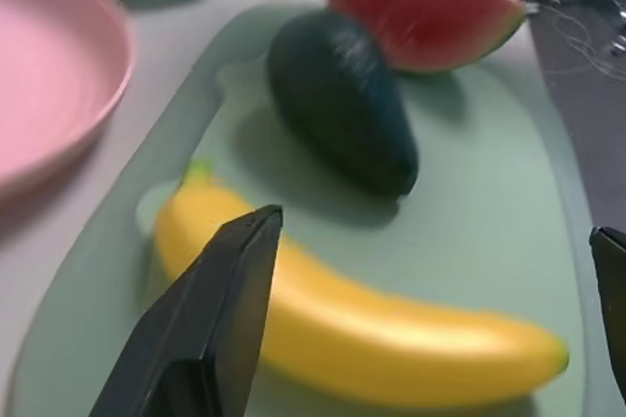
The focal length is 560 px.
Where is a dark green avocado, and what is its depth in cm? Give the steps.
Location: (336, 95)
Endpoints: (296, 17), (389, 196)
Span in the image = √((389 − 296)² + (196 − 17)²) = 202 px
Physical span ≈ 9.2 cm
Depth = focal length × physical span ÷ span in the image = 560 × 9.2 ÷ 202 = 25.5 cm
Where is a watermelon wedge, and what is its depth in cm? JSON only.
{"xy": [433, 20], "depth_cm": 32.0}
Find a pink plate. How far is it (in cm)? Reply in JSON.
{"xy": [34, 35], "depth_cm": 26.9}
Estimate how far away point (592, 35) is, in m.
2.63
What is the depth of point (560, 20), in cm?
268.8
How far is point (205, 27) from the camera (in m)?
0.32
